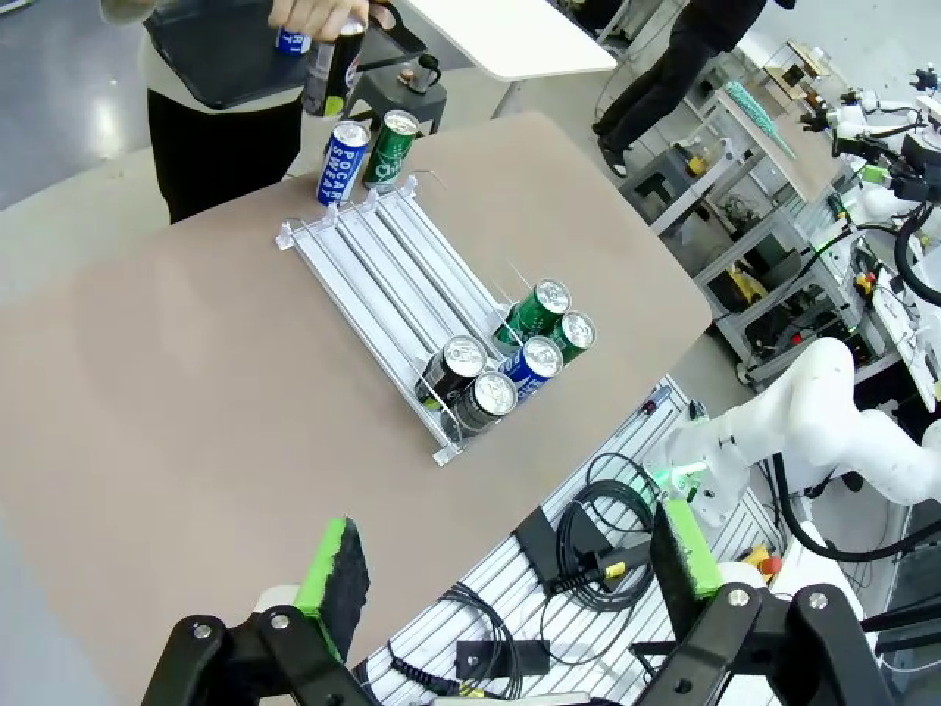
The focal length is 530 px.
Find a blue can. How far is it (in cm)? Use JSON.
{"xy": [537, 361], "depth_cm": 60.4}
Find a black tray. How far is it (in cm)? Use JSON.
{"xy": [216, 43], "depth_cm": 59.4}
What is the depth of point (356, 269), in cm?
71.9
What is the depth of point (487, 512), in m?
0.657
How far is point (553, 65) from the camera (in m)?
1.239
